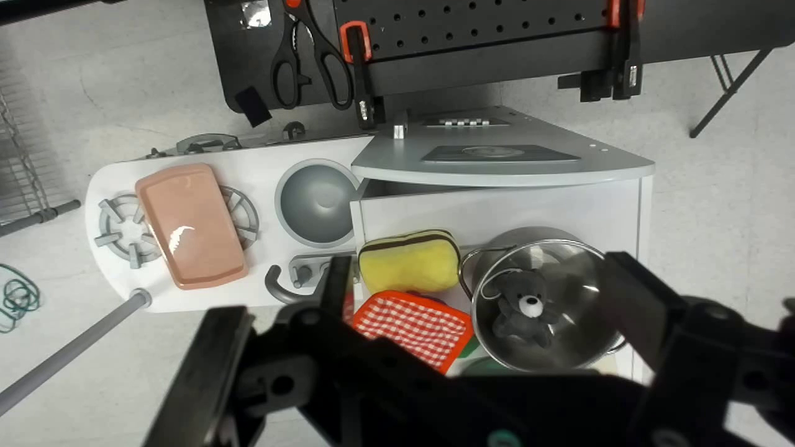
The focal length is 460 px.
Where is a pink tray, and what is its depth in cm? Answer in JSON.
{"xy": [202, 230], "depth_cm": 82.8}
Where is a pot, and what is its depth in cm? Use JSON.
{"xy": [577, 310], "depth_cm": 39.5}
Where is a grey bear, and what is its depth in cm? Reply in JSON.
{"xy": [525, 305], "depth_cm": 38.0}
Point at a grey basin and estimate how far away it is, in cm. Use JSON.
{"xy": [318, 202], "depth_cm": 84.9}
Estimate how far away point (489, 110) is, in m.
1.035
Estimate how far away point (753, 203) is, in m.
1.183
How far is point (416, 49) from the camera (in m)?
0.476
